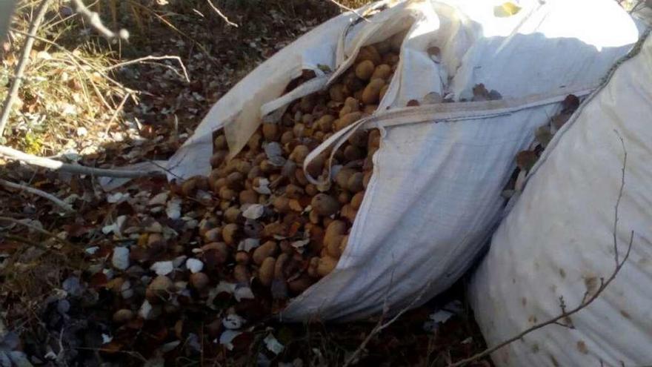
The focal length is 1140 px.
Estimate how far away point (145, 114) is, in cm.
516.7
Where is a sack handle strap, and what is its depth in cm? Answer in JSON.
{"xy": [436, 117], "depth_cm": 340.5}
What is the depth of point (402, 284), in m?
3.472
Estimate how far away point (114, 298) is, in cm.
356.1
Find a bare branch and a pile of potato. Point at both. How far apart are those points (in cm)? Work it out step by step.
Bare branch: at (153, 58), depth: about 424.9 cm
Pile of potato: at (280, 189), depth: about 381.2 cm
Offset in the image plane: about 69.1 cm
Depth offset = 424.9 - 381.2 = 43.7 cm
Straight-line distance = sqrt(offset in the image plane^2 + depth offset^2) = sqrt(69.1^2 + 43.7^2) = 81.8 cm
